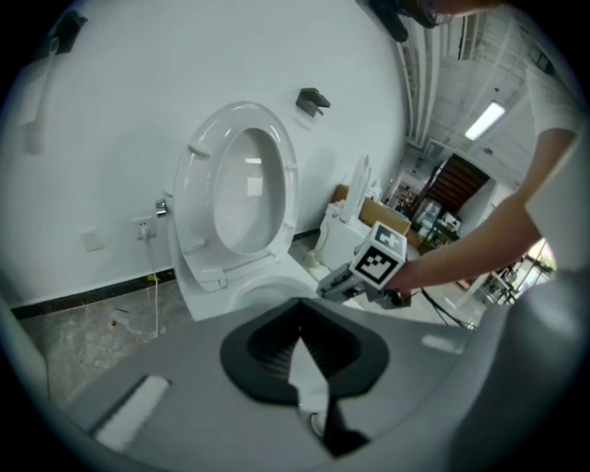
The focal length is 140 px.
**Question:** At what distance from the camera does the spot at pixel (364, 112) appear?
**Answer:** It's about 102.3 centimeters away.

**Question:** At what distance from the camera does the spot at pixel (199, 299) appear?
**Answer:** It's about 28.4 centimeters away.

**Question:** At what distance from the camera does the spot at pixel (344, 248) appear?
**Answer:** It's about 107.6 centimeters away.

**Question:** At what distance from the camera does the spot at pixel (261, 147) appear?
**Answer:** It's about 32.8 centimeters away.

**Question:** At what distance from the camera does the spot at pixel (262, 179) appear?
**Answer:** It's about 38.5 centimeters away.

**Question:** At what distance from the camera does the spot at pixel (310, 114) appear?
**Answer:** It's about 67.6 centimeters away.

